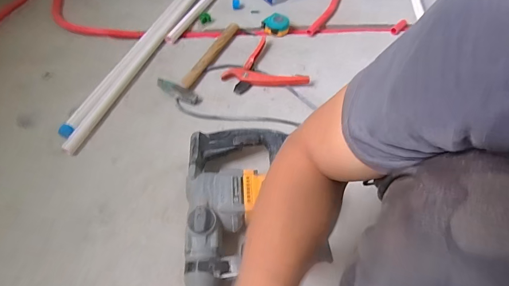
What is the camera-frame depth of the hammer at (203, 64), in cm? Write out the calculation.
Edge pixels: (159, 87), (239, 27)
Actual size across the line of sight ≈ 26.3 cm
Size in pixels = sqrt((239 - 159)^2 + (87 - 27)^2) = 100 px
Focal length ≈ 330 px
Depth = focal length * actual size / size in pixels = 330 * 26.3 / 100 = 86.8 cm
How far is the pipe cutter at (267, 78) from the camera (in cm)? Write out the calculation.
Edge pixels: (221, 78), (309, 78)
Actual size across the line of sight ≈ 22.6 cm
Size in pixels = 309 - 221 = 88 px
Depth = focal length * actual size / size in pixels = 330 * 22.6 / 88 = 84.8 cm
